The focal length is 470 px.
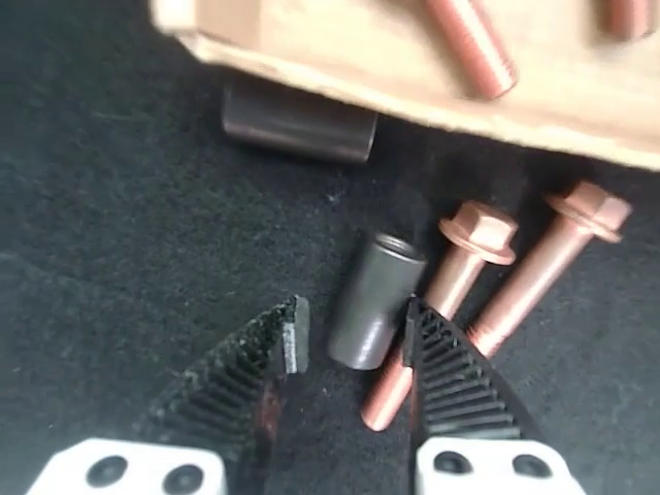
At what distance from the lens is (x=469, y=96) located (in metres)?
0.126

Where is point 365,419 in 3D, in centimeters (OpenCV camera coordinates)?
(1.3, 5.8, 15.3)

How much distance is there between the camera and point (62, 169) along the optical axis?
14.4cm

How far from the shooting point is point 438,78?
125mm

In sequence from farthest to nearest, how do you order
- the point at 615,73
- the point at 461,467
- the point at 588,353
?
the point at 588,353
the point at 615,73
the point at 461,467

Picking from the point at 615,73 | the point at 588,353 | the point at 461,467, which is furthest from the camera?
the point at 588,353

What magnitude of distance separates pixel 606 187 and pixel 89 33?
152 millimetres

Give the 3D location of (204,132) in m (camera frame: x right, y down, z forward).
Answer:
(-0.035, -0.032, 0.138)

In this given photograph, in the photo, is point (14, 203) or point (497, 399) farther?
point (14, 203)

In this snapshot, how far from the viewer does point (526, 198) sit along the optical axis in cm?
13.5

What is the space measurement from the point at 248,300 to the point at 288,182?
0.136ft

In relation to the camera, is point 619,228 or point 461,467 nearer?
point 461,467

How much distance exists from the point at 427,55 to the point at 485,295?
7.2 cm

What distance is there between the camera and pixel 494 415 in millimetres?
88

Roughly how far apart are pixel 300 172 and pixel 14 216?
0.092m

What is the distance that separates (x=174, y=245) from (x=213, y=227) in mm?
14

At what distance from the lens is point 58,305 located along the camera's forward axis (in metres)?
0.157

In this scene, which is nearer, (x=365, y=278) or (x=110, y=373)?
(x=365, y=278)

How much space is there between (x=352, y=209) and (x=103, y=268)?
0.271 ft

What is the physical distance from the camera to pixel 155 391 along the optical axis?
16.4 cm

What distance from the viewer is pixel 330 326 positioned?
0.146 metres

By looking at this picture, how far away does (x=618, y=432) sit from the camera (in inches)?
6.07

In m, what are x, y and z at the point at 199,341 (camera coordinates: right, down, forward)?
(-0.042, 0.034, 0.158)
